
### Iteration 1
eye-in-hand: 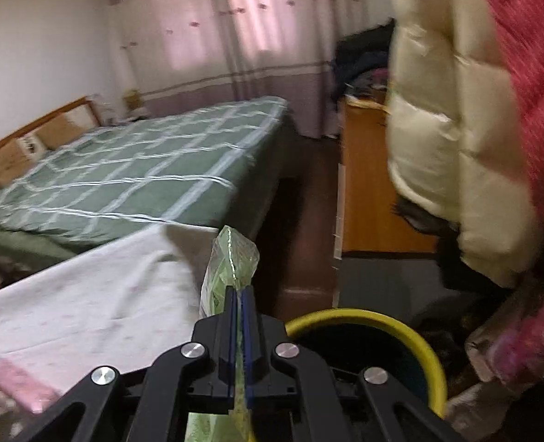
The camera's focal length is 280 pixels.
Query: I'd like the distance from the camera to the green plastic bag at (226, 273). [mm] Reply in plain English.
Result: 131 mm from the camera.
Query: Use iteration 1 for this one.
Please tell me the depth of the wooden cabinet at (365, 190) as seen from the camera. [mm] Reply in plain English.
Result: Somewhere near 823 mm.

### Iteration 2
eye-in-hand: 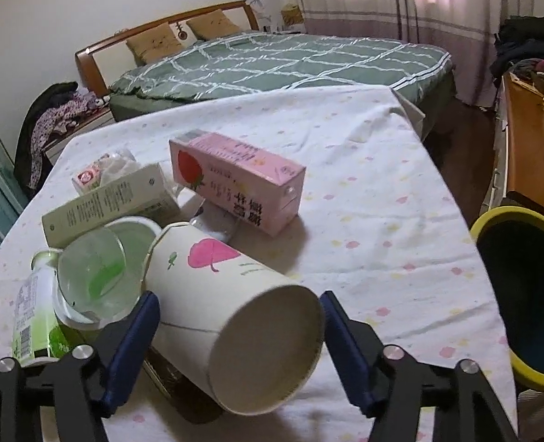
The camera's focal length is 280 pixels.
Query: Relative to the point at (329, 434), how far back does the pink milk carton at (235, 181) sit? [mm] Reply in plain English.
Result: 100 mm farther.
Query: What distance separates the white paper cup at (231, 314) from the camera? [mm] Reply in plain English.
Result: Around 88 mm.
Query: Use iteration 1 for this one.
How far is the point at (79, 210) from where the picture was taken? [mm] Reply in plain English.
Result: The point at (79, 210) sits about 1017 mm away.

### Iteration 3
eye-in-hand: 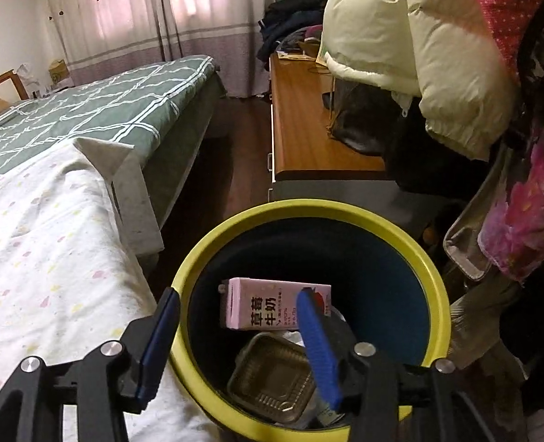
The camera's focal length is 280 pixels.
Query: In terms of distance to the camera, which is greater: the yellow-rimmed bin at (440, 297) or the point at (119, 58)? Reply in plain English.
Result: the point at (119, 58)
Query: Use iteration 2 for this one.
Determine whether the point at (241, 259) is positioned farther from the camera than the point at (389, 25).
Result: No
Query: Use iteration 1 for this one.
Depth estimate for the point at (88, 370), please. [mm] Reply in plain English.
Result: Roughly 248 mm.
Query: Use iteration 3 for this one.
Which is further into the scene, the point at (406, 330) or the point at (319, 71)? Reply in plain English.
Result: The point at (319, 71) is further.
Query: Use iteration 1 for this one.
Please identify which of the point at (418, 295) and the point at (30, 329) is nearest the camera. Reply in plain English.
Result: It looks like the point at (30, 329) is nearer.
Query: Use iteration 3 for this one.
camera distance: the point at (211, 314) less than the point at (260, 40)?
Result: Yes
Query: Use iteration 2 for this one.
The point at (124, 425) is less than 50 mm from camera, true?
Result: No
